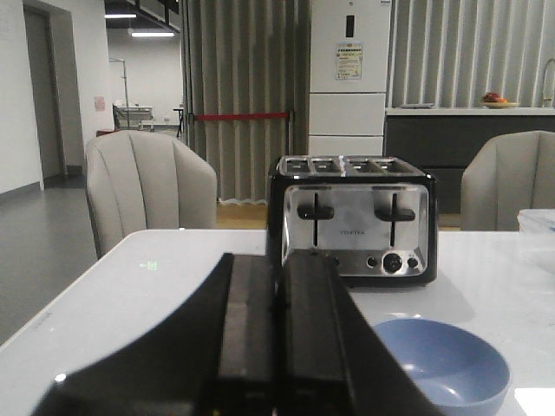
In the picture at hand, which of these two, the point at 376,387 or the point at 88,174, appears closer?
the point at 376,387

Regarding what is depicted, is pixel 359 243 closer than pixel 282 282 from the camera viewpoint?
No

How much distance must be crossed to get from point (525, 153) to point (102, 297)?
5.264 feet

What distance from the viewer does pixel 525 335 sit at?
529 millimetres

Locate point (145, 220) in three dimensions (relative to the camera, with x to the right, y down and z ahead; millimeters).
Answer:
(-507, 121, 1625)

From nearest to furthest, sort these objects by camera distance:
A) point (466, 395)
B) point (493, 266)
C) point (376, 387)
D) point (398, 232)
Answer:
point (376, 387)
point (466, 395)
point (398, 232)
point (493, 266)

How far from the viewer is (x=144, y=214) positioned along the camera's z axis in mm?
1618

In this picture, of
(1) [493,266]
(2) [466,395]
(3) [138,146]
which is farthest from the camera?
(3) [138,146]

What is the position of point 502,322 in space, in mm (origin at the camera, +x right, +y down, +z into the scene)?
(292, 175, 559)

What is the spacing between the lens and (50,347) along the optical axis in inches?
19.60

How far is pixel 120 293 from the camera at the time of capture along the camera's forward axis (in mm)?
638

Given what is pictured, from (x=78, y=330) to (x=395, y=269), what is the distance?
0.438 meters

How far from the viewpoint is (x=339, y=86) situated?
332.5cm

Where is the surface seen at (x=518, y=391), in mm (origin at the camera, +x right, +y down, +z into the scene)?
(241, 204, 430)

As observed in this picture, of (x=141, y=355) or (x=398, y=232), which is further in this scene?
(x=398, y=232)

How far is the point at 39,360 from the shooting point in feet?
1.559

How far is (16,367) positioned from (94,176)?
40.57 inches

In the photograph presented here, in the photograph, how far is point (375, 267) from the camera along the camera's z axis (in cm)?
63.6

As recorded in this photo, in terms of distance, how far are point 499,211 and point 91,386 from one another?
184.2cm

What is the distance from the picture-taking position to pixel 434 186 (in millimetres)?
619

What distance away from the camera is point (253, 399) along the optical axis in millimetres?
70

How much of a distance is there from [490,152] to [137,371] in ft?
5.963

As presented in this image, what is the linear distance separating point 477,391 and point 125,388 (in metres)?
0.430
